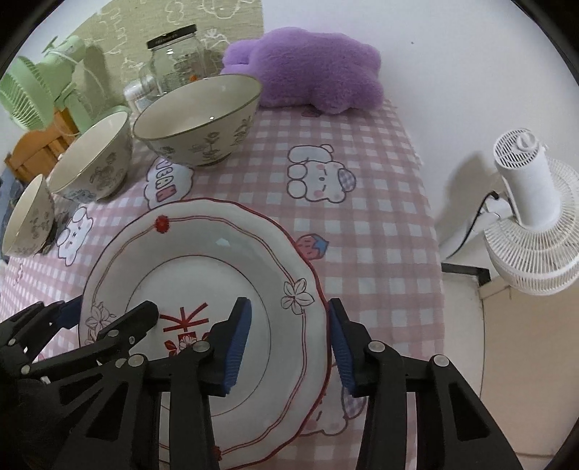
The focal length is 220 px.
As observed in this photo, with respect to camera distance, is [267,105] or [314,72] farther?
[267,105]

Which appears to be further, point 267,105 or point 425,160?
point 425,160

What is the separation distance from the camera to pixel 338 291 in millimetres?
148

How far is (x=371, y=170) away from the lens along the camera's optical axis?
0.650 feet

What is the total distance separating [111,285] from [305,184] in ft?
0.593

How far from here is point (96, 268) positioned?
0.123 meters

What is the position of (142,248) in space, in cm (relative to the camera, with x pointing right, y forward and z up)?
(-10.7, 13.8, -0.1)

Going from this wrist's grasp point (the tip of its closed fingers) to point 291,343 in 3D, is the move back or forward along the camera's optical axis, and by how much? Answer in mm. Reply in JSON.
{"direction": "back", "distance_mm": 18}

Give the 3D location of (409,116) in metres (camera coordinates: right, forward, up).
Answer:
(0.222, 0.312, 0.240)

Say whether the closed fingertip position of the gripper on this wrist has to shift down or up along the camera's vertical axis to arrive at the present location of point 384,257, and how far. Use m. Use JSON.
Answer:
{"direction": "up", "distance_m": 0.029}

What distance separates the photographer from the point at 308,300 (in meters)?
0.115

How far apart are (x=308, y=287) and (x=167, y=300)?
0.331 feet

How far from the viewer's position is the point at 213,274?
0.477 feet

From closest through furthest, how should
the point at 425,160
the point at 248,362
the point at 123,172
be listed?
the point at 248,362 < the point at 123,172 < the point at 425,160

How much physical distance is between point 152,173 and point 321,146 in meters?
0.193

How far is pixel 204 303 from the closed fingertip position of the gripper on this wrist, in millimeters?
58

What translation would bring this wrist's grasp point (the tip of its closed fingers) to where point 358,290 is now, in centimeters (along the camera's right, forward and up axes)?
(4.8, 1.9, 0.7)

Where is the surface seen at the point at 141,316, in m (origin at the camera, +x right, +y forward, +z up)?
(-0.093, 0.115, -0.043)

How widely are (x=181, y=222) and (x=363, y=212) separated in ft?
0.463

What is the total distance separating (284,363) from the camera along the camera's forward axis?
110 mm

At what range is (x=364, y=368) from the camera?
0.223ft

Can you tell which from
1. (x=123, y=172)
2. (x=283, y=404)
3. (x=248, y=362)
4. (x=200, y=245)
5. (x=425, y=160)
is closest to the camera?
(x=283, y=404)

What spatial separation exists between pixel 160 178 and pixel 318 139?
17.8 cm

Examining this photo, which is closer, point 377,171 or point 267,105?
point 377,171

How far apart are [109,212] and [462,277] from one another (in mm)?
1295

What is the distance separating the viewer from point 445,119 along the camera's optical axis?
0.290 metres

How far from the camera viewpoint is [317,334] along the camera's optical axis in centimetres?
10.7
